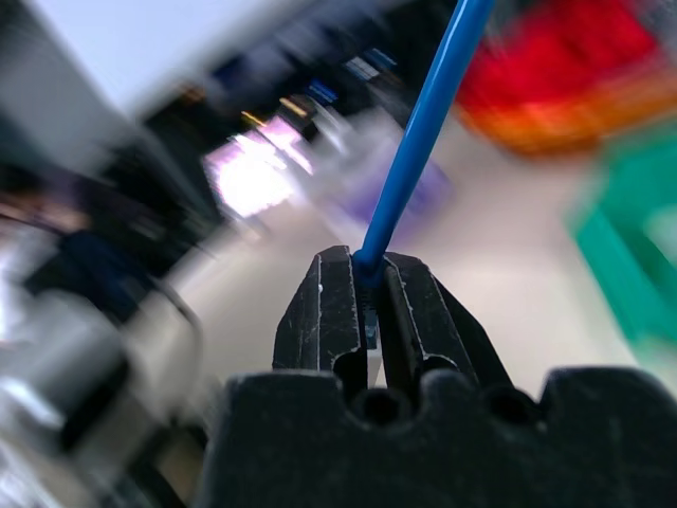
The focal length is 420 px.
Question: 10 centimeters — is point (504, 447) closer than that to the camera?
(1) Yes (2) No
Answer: 1

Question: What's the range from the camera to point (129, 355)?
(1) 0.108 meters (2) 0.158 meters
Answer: 2

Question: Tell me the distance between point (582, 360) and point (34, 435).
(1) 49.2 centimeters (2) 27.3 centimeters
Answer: 2

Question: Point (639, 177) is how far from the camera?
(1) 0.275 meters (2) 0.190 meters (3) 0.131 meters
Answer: 1

